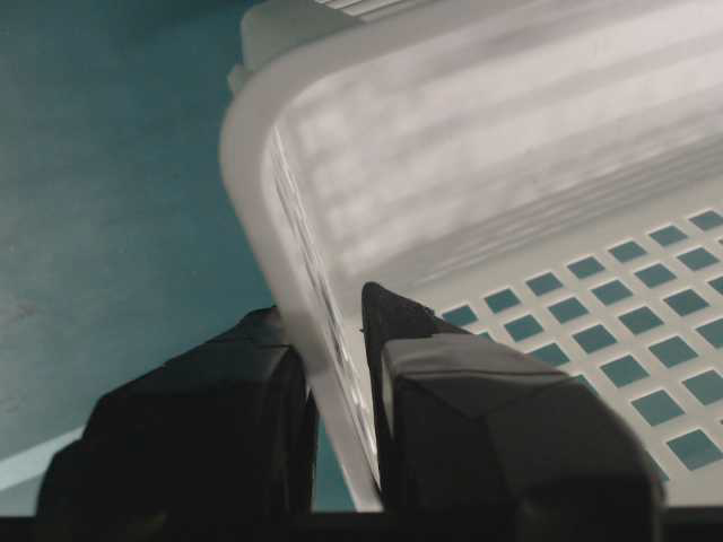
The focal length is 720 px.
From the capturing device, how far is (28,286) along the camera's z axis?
0.786 ft

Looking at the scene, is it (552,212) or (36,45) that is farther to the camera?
(552,212)

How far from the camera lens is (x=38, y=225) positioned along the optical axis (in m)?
0.233

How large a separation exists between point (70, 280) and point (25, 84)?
0.067 metres

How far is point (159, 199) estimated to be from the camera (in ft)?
0.798

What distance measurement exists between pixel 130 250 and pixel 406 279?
0.098 m

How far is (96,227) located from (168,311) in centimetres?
4.0

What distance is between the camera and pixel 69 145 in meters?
0.226

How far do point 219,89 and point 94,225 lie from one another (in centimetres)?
6.2

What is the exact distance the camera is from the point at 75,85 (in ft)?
0.719

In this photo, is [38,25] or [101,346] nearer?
[38,25]

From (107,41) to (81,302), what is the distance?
0.089 meters

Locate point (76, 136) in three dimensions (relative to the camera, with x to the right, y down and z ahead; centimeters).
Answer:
(-8.6, -4.1, 22.6)

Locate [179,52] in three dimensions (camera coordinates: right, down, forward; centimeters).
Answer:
(-5.3, -6.7, 22.6)

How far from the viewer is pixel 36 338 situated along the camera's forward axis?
24.9 cm

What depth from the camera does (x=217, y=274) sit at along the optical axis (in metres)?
0.259

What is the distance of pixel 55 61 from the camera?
8.40 inches

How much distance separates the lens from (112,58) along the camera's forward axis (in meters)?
0.220

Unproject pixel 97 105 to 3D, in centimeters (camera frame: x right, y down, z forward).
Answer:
(-7.8, -5.0, 22.4)

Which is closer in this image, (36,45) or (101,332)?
(36,45)
